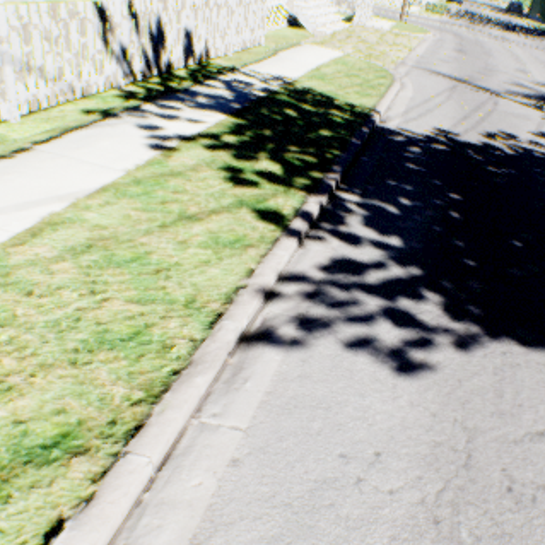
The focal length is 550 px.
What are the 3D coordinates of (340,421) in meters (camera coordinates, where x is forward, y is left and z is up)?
(3.48, -0.46, -0.98)

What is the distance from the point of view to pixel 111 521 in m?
2.65

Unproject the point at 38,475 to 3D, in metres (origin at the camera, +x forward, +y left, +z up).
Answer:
(2.83, 1.14, -1.02)

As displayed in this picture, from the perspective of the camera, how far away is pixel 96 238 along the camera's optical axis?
5.02 m

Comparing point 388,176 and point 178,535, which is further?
point 388,176

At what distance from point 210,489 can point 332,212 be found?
13.6 feet

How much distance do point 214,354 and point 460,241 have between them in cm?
366

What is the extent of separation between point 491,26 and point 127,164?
45933mm

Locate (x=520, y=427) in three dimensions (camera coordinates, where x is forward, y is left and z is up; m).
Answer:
(3.54, -1.74, -1.09)

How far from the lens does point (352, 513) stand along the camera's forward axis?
286 cm

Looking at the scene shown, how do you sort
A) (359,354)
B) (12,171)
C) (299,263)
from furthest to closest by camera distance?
(12,171) → (299,263) → (359,354)

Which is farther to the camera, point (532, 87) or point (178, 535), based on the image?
point (532, 87)

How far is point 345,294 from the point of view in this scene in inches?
192

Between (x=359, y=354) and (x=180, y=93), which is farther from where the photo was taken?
(x=180, y=93)

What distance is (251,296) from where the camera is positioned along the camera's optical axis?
4.48m

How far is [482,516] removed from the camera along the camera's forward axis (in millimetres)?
2885

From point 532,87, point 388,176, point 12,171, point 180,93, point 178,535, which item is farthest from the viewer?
point 532,87

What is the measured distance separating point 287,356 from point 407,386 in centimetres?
91

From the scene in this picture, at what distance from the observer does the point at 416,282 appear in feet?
17.1

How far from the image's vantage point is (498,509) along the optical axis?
2.93 m

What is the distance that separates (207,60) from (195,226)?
8.72m

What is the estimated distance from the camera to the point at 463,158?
9.31 metres

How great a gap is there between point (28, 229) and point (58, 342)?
5.37ft
